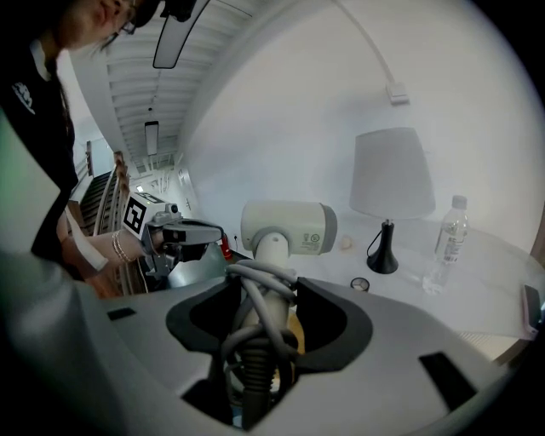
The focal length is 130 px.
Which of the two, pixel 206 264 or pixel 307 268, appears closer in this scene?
pixel 307 268

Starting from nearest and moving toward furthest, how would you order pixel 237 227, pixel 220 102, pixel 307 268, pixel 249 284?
1. pixel 249 284
2. pixel 307 268
3. pixel 220 102
4. pixel 237 227

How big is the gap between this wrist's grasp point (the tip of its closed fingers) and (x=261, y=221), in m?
0.056

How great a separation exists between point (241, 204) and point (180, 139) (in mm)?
2563

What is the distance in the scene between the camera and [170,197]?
4275 millimetres

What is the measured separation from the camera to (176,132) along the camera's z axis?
238.6cm

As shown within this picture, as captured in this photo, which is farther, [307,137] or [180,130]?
[180,130]

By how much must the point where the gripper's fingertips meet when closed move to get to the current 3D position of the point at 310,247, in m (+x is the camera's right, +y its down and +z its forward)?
(0.051, -0.015, 0.035)

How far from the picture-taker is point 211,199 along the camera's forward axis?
2.085 meters

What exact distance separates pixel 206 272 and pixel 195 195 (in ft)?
5.840

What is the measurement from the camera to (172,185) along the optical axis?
13.973ft

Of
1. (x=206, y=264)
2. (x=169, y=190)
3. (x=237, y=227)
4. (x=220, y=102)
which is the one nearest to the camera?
(x=220, y=102)

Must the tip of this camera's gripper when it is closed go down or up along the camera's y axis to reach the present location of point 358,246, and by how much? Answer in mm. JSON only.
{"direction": "down", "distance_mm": 73}

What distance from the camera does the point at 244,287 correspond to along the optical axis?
8.1 cm

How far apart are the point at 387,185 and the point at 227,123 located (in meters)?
1.481

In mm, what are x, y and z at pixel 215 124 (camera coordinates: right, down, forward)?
(-678, -1086, 1305)

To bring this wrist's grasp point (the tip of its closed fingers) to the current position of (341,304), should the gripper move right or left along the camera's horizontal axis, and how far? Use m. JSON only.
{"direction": "right", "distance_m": 0.041}

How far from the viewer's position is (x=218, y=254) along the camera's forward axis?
7.849 ft

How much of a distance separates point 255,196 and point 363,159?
1.056 meters

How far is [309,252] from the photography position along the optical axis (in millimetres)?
143

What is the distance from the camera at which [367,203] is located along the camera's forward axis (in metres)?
0.238

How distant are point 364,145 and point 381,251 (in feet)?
0.983

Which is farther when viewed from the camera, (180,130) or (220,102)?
(180,130)

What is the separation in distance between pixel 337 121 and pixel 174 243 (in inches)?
32.40

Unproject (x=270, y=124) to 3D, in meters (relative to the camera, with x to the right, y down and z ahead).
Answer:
(-0.011, -0.656, 0.832)

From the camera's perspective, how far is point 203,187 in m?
2.203

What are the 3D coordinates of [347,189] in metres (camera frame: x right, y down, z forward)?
(0.422, -0.138, 0.647)
